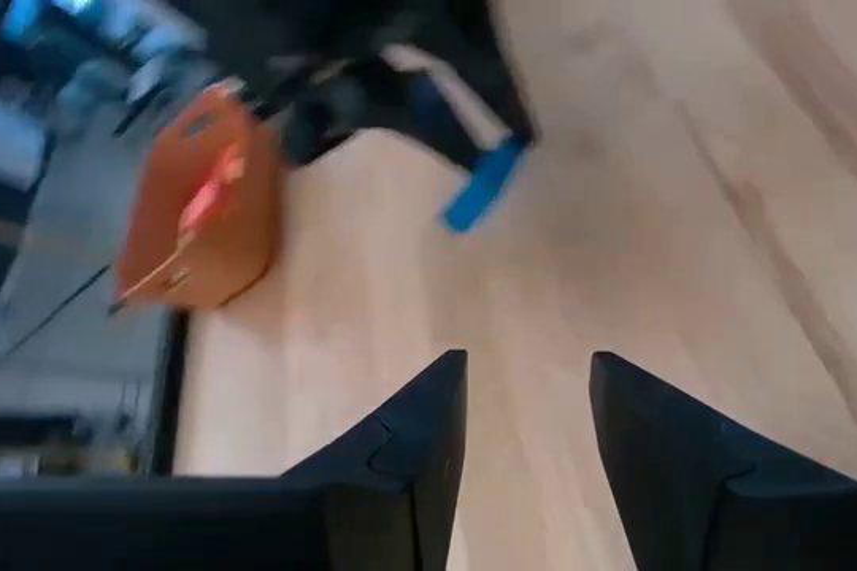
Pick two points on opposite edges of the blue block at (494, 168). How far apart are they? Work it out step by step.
Real size ≈ 5.4 cm
Opposite edges: (453, 229), (518, 135)
Size in the image = sqrt((518 - 453)^2 + (229 - 135)^2) = 114 px
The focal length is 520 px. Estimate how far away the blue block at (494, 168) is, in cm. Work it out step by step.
Distance from the camera = focal length * real size / size in the image = 520 * 5.4 / 114 = 24.6 cm
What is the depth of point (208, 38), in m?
0.188
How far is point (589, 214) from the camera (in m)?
0.288
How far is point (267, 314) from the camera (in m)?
0.445
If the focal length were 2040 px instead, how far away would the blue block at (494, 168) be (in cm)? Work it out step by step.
Distance from the camera = focal length * real size / size in the image = 2040 * 5.4 / 114 = 96.6 cm
